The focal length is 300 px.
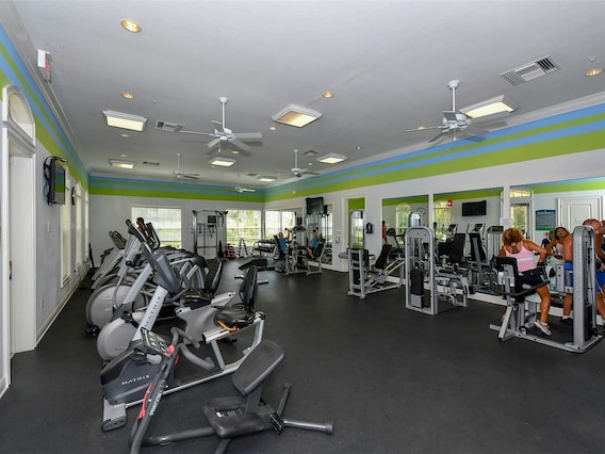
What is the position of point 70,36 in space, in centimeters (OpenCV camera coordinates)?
(-212, -174, 272)

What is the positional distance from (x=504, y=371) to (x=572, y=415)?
0.63m

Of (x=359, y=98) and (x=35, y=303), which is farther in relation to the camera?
(x=359, y=98)

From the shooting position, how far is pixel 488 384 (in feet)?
8.33

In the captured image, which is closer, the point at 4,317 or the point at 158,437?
the point at 158,437

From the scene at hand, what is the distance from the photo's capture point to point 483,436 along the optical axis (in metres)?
1.91

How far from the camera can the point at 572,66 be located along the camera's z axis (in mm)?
3314

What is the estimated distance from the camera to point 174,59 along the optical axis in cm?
311

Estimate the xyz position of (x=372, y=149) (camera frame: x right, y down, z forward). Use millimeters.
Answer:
(1620, -1796, 6909)

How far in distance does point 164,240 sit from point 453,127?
10068 mm

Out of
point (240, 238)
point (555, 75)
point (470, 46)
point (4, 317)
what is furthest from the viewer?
point (240, 238)

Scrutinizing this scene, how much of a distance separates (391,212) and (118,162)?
25.3 ft

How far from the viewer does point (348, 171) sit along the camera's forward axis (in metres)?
8.41

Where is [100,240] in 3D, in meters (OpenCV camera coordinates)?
(-6.52, 0.43, 9.62)

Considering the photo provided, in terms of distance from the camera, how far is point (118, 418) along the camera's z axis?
2047 mm

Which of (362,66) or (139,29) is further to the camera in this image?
(362,66)

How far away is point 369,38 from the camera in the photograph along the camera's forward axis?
2.80m

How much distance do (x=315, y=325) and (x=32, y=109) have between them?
4135mm

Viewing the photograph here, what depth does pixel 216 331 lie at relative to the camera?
8.22 ft

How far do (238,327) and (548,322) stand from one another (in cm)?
432

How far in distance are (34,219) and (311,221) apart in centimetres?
746

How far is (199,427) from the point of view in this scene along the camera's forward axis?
1.96 m

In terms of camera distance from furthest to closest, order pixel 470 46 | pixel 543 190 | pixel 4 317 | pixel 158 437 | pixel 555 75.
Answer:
pixel 543 190 → pixel 555 75 → pixel 470 46 → pixel 4 317 → pixel 158 437
